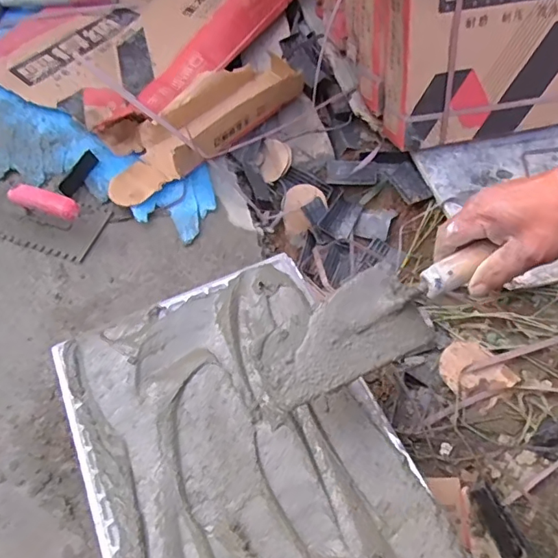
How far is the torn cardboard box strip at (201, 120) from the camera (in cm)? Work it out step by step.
Edge pixels: (108, 197), (285, 61)
True span ≈ 38.7 cm
Apparent span = √((285 − 108)² + (197 − 61)²) = 223 px
Focal length ≈ 520 px
Distance from the camera = focal length × true span / apparent span = 520 × 38.7 / 223 = 90.2 cm
